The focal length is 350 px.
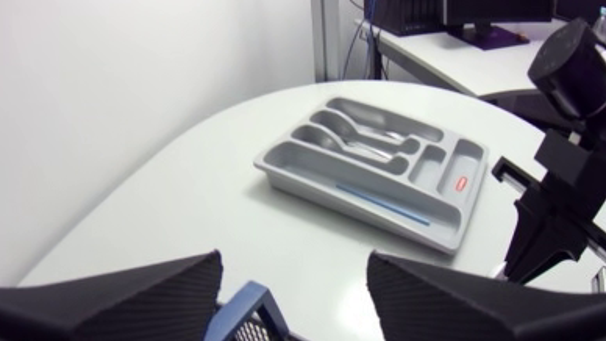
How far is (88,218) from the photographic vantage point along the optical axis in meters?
0.589

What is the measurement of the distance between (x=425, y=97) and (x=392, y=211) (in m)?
0.428

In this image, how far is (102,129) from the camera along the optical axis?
0.617 m

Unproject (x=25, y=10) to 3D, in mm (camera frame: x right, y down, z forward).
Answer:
(-443, -258, 394)

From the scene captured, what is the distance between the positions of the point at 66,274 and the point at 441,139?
0.733m

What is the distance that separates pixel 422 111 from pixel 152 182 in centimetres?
62.6

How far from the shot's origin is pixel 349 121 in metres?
0.705

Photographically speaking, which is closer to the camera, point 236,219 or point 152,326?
point 152,326

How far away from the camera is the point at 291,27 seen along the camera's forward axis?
1156mm

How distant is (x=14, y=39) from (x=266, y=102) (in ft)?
2.003

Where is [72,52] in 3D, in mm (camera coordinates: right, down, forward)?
(-409, -211, 509)

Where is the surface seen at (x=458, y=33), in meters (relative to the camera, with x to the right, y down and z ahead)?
(0.632, -0.552, 1.262)

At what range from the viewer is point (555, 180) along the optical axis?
0.231 metres

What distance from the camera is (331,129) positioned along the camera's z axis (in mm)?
731

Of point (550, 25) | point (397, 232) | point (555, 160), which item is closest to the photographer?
point (555, 160)

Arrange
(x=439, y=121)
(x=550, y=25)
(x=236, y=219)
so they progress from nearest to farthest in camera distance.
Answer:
(x=236, y=219)
(x=439, y=121)
(x=550, y=25)

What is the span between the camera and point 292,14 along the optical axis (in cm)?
114.4

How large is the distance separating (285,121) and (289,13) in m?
0.532

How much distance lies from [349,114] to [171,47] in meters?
0.429

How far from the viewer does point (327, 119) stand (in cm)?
72.3

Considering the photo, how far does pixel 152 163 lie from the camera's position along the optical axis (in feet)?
2.338

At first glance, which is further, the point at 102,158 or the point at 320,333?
the point at 102,158
